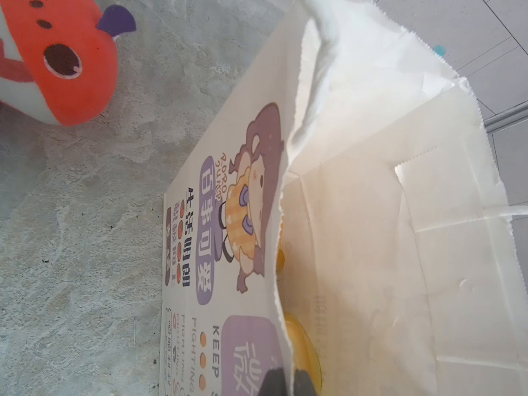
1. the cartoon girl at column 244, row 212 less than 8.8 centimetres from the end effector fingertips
Yes
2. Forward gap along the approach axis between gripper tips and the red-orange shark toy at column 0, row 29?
16.7 centimetres
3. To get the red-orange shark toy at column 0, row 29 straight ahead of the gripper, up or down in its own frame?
Up
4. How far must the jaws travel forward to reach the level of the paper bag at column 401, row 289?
11.2 centimetres
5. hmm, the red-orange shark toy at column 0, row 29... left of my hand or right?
Left
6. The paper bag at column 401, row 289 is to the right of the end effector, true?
Yes
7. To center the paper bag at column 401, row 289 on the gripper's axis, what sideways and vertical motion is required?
Right by 9.0 centimetres; down by 6.4 centimetres
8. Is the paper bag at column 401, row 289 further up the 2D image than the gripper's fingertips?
Yes
